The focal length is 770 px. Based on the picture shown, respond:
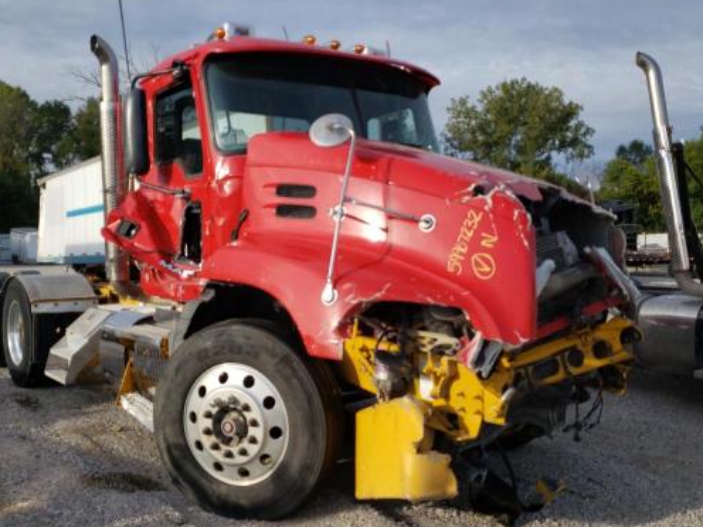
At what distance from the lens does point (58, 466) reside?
16.2 ft

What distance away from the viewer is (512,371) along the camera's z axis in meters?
3.59

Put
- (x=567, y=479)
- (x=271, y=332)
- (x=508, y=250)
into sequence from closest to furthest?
(x=508, y=250) → (x=271, y=332) → (x=567, y=479)

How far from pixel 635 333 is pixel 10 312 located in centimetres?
623

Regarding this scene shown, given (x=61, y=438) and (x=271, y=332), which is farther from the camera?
(x=61, y=438)

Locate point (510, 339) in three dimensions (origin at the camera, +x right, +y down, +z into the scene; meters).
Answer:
(0.69, 0.33, 3.37)

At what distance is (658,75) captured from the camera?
729 centimetres

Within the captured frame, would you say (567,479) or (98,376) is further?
(98,376)

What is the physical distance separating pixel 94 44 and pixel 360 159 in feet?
10.3

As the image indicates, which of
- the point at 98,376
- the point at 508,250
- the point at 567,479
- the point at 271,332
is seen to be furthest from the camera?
the point at 98,376

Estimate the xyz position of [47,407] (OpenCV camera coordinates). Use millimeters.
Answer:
(-2650, 1253, 6646)

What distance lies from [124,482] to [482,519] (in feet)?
7.04

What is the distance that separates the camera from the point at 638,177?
106ft

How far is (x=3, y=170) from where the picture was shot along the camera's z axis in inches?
2395

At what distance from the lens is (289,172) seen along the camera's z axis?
14.0 feet

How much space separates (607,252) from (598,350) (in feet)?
1.90

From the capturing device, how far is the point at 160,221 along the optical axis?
556 cm

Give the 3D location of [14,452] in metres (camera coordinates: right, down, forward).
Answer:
(-2.32, 1.31, 5.26)

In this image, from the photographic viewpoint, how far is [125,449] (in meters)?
5.33

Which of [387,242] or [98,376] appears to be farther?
[98,376]

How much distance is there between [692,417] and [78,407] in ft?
17.7

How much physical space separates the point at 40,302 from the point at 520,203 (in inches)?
208

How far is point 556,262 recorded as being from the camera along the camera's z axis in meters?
3.99
